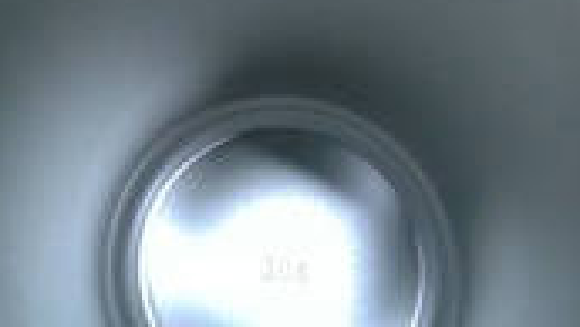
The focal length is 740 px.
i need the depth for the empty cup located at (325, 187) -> 11.3cm
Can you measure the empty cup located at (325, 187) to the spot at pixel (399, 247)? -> 1.4cm
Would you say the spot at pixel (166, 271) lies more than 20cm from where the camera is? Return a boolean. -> false
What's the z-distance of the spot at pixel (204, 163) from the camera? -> 11.2cm
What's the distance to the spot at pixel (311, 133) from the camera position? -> 11.3cm
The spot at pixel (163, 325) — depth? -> 10.7cm
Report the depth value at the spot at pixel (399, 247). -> 11.2cm
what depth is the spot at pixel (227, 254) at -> 11.1cm
